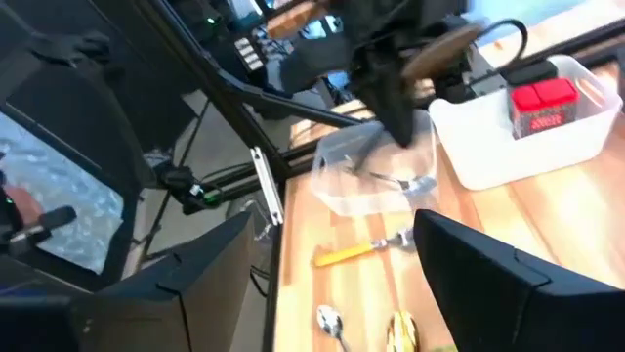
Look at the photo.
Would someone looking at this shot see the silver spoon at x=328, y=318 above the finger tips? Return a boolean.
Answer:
False
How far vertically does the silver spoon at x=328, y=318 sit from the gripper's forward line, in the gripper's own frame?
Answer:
Down 10.7 in
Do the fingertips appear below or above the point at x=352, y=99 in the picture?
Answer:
Below
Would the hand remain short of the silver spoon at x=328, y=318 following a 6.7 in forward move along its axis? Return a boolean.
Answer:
True
